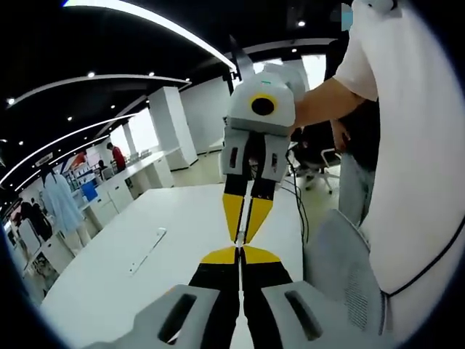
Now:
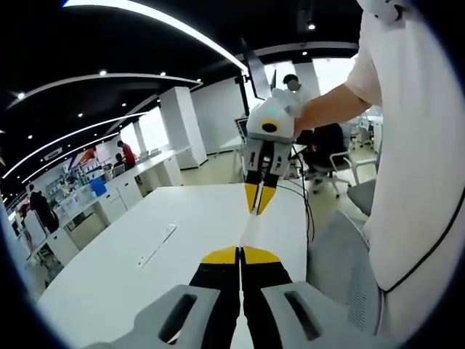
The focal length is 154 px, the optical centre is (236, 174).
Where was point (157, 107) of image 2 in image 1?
[146, 108]
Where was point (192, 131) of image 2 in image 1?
[181, 132]
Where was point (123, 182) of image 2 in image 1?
[113, 186]
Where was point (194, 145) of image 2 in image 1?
[184, 145]
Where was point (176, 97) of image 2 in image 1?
[165, 97]
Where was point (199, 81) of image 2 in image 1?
[188, 80]
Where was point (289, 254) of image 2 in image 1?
[286, 255]
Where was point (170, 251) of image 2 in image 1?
[161, 255]
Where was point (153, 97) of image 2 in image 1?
[142, 97]
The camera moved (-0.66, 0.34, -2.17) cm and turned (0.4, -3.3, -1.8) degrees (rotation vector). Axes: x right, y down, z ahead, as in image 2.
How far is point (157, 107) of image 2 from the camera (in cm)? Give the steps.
Match in image 1: (146, 108)
Lens distortion: too large to triangulate
Depth ≈ 456.6 cm
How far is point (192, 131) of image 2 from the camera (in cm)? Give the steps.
Match in image 1: (181, 132)
Lens distortion: small
Without the rotation = (181, 132) rotated by (-0.4, 3.3, 1.8) degrees = (192, 132)
Parallax in y = 132 - 131 = 1 px, too small to triangulate
Depth ≈ 418.8 cm
